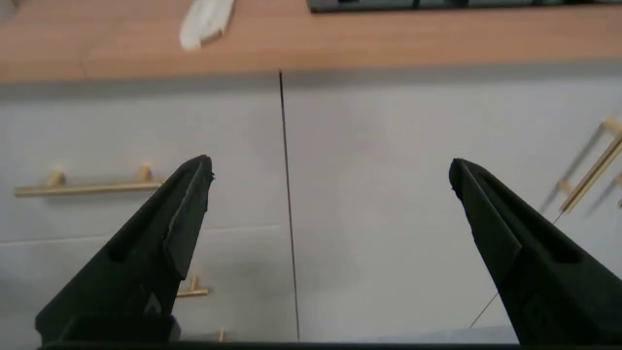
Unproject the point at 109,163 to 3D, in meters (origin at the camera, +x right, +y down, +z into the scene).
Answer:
(-0.226, -0.011, 0.357)

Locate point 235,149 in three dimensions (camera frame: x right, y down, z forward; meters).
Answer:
(-0.086, -0.028, 0.368)

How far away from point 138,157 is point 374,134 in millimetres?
273

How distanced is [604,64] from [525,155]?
0.138 m

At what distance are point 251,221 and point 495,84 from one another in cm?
35.8

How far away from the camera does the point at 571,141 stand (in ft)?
1.404

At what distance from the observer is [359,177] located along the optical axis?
43.7cm

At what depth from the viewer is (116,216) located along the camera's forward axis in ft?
1.387

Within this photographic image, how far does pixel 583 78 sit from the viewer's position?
0.349 m

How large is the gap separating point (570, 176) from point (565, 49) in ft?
0.875

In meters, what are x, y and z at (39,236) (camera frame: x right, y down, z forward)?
(-0.371, 0.087, 0.432)

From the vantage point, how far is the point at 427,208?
1.685 ft

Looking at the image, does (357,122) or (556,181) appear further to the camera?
(556,181)

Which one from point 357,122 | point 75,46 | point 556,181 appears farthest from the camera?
point 556,181

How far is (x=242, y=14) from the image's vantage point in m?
0.320

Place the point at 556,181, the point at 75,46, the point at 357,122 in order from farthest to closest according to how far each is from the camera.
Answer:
the point at 556,181 → the point at 357,122 → the point at 75,46

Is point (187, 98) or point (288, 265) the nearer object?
point (187, 98)

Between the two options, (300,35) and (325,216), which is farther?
(325,216)

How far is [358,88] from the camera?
0.329 metres

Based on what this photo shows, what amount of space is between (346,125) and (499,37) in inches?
6.72

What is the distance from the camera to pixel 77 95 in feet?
0.962

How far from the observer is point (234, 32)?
0.292m

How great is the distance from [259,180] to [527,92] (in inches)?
13.06
